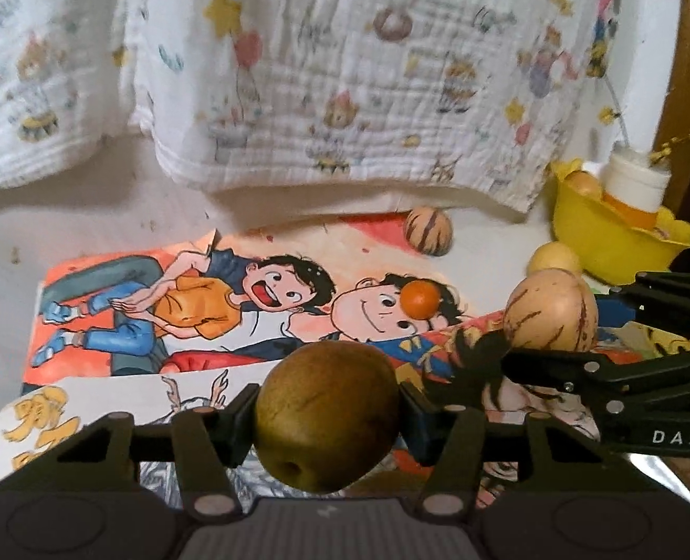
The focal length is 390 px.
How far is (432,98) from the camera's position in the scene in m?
0.33

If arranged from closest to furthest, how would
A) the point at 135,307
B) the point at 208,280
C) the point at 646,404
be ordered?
the point at 646,404 → the point at 135,307 → the point at 208,280

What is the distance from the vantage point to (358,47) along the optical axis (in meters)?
0.28

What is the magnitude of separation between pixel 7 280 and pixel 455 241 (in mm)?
497

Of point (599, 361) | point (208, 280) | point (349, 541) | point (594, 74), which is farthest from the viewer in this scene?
point (594, 74)

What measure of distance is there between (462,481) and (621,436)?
3.50 inches

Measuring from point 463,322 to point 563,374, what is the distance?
174 millimetres

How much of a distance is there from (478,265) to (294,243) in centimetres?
19.7

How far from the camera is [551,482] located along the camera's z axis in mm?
61

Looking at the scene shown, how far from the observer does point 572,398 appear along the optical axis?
26.2cm

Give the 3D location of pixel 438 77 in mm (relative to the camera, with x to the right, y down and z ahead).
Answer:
(88, -189, 320)

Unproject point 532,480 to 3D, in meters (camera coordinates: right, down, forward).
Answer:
(0.037, 0.039, 0.063)

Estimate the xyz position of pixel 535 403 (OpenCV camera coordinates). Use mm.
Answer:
(144, 91, 256)

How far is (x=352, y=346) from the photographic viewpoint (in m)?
0.14

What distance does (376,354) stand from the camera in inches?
5.44

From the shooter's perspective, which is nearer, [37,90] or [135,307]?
[37,90]

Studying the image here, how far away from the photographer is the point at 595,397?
0.13 m

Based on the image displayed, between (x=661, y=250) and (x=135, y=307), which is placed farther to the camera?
(x=661, y=250)

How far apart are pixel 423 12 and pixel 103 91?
0.27 meters

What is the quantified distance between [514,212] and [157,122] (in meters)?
0.44

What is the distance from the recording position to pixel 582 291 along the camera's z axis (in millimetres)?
162

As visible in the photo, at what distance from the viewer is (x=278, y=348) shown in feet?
0.92

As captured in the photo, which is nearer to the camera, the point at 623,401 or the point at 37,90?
the point at 623,401
